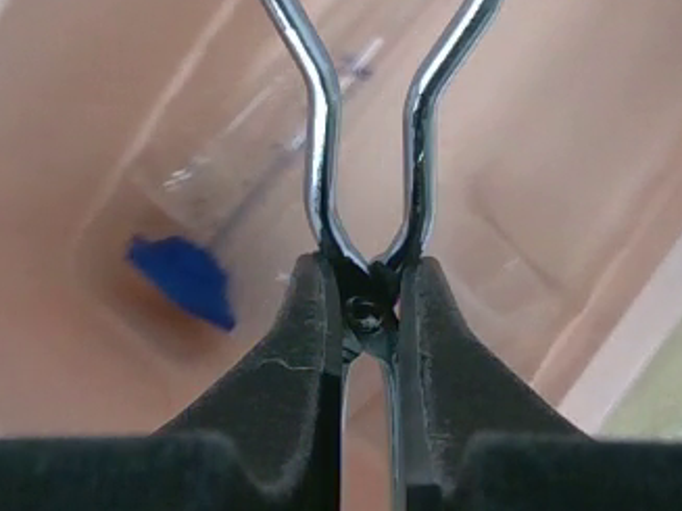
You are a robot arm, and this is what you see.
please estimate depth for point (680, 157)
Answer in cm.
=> 34.1 cm, roughly.
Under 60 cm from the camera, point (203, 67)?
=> yes
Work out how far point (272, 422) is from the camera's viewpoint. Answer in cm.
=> The camera is 8.3 cm from point (272, 422).
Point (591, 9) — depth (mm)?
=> I'd estimate 353 mm.
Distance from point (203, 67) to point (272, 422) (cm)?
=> Somewhere around 30.3 cm.
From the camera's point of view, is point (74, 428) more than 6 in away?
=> yes
